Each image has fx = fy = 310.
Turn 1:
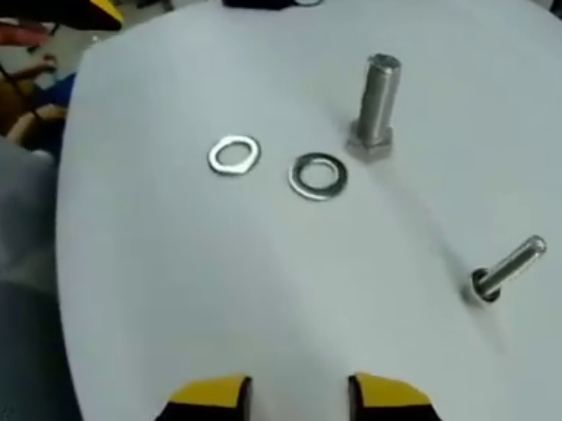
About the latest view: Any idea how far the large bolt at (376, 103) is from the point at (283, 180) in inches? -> 2.8 inches
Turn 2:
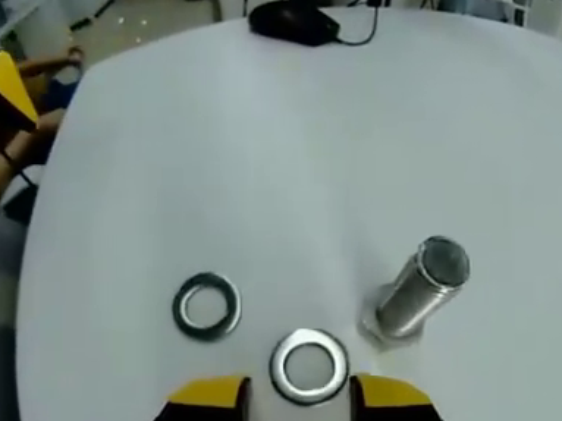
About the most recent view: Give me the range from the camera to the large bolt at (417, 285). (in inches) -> 3.3 inches
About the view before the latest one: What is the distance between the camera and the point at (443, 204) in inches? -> 6.9 inches
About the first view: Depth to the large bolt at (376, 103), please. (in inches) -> 6.4 inches
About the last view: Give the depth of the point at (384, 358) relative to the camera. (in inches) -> 4.9 inches
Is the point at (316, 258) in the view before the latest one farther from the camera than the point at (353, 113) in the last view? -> no
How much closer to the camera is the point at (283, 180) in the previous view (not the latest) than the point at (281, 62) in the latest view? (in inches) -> 3.3 inches
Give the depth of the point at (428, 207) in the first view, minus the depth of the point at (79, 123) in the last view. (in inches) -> -3.2 inches
